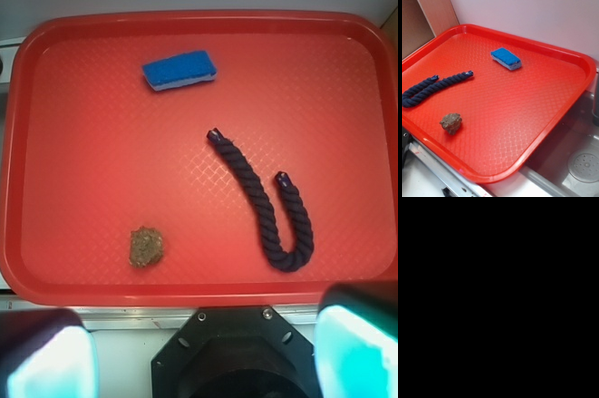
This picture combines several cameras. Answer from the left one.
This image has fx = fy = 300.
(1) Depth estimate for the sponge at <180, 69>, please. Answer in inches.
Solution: Around 12.1 inches.
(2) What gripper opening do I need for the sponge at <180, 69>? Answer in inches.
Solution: Around 1.3 inches.
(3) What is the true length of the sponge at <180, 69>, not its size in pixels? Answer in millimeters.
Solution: Around 72 millimeters.
